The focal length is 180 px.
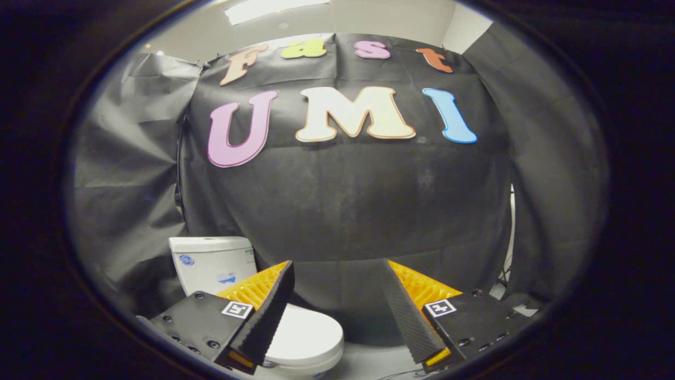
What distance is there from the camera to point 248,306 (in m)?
0.063

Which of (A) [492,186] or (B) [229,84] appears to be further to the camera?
(B) [229,84]

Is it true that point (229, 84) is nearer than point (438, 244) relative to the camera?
No

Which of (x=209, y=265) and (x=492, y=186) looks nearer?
(x=492, y=186)

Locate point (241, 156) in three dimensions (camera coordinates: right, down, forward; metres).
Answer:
(-0.293, -0.120, 0.488)

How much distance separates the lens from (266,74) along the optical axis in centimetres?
51.5

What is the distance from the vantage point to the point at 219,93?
1.748ft

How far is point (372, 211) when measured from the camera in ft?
1.360

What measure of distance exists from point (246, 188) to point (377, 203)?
1.238ft

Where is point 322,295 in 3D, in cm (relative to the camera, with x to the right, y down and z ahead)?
(-4.8, 35.8, 44.6)

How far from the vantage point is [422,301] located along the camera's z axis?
74 millimetres

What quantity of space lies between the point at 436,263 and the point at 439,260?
14 mm

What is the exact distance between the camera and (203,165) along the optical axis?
1.898ft

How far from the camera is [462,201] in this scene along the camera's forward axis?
0.373 m

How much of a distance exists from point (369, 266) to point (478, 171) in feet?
1.346

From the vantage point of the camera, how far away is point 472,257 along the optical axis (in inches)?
13.88

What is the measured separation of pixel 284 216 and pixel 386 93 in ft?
1.562
